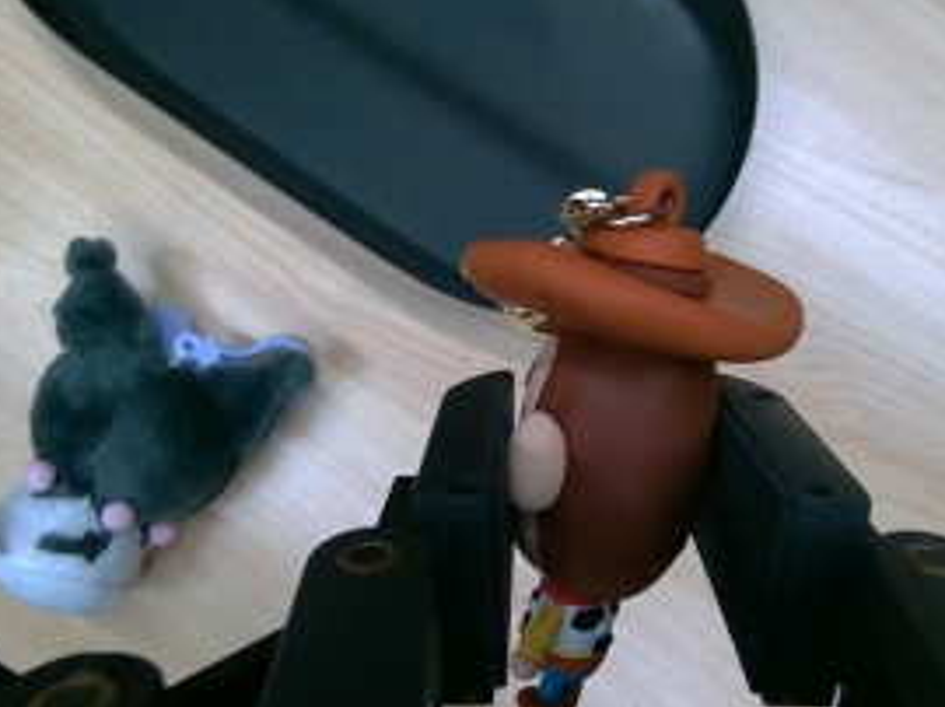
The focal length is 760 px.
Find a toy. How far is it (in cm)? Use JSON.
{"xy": [155, 404], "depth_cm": 25.8}
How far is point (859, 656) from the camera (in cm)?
7.1
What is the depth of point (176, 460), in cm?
26.0
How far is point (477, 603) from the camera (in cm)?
7.7
